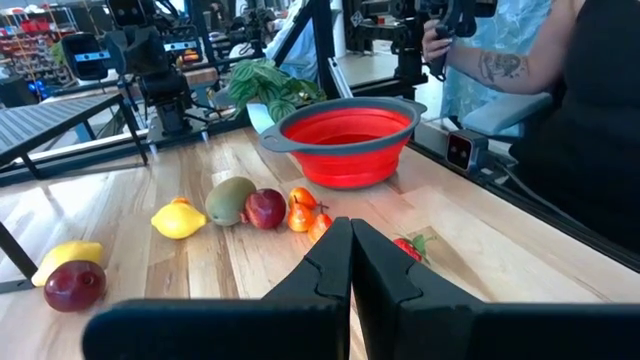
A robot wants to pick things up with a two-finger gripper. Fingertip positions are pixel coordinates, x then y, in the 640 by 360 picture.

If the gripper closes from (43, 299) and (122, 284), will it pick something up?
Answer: Yes

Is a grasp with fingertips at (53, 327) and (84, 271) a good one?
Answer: Yes

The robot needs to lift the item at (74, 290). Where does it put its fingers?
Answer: [[39, 318], [119, 271]]

